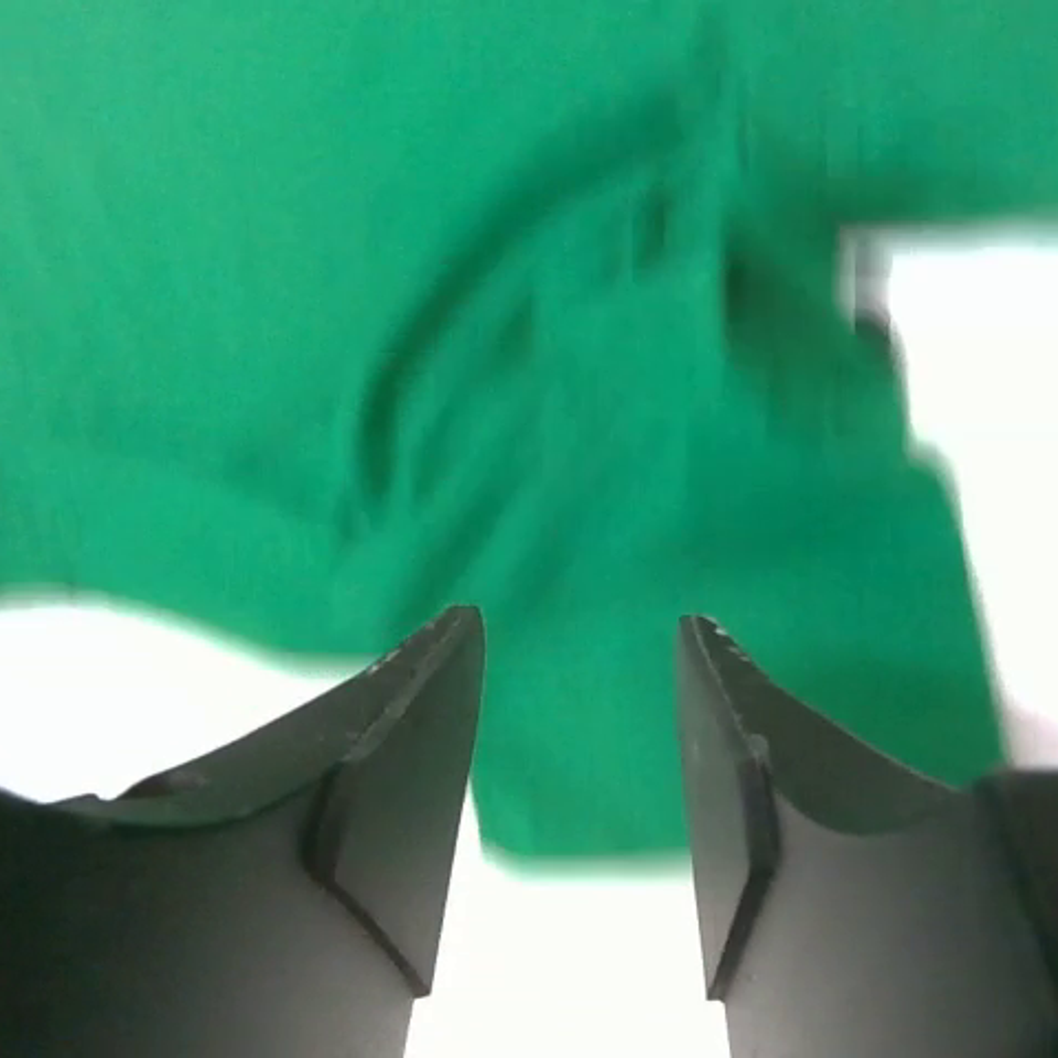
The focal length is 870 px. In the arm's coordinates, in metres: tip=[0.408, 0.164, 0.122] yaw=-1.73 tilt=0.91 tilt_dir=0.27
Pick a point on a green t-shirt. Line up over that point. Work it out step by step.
Green t-shirt: pixel (457, 265)
Where the gripper would land: (770, 572)
Error right in the picture ≈ -0.105 m
Error up in the picture ≈ 0.094 m
Picture right, in the arm's axes = (cos(yaw), sin(yaw)) = (cos(-1.73), sin(-1.73)) = (-0.159, -0.987)
Picture up, in the arm's axes = (-sin(yaw), cos(yaw)) = (0.987, -0.159)
Move = error right × picture right + error up × picture up = -0.105 × (-0.159, -0.987) + 0.094 × (0.987, -0.159) = (0.109, 0.089) m
Goal = tip + move = (0.408, 0.164) + (0.109, 0.089) = (0.517, 0.253) m
Length of the move = √(0.109² + 0.089²) = 0.141 m
Lined up to begin with (within 0.02 m)? 0.141 ≥ 0.02, so no
